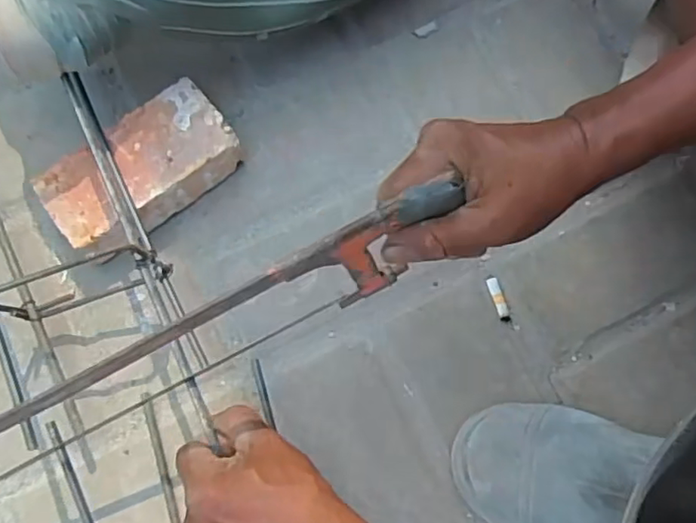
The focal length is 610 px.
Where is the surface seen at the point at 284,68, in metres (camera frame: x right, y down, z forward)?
(-0.058, -0.175, 0.552)

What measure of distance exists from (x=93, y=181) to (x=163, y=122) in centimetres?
7.4

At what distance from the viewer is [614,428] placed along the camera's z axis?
16.82 inches

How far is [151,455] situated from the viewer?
0.472 metres

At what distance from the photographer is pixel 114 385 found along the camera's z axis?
1.599ft

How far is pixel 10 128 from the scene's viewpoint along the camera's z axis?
21.01 inches

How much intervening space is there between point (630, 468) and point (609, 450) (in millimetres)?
19

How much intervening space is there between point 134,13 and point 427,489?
16.52 inches

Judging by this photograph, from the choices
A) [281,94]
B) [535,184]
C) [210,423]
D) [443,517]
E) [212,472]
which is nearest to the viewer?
[535,184]

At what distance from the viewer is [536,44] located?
560 millimetres

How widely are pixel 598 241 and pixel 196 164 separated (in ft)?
1.106

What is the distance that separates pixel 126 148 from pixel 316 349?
0.224m

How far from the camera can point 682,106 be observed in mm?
311

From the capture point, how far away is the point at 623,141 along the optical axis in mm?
319

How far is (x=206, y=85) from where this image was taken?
1.795 ft

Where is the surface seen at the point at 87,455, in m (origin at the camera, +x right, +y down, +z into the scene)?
(-0.203, 0.151, 0.473)

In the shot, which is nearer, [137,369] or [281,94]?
[137,369]

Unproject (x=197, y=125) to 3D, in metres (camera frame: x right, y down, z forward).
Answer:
(-0.123, -0.111, 0.496)

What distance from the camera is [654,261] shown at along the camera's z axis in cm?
50.5

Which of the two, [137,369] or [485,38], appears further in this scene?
[485,38]

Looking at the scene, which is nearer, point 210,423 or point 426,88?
point 210,423

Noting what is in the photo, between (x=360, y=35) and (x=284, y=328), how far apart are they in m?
0.275

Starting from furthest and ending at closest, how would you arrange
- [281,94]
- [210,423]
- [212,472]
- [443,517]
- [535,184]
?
[281,94] → [443,517] → [210,423] → [212,472] → [535,184]
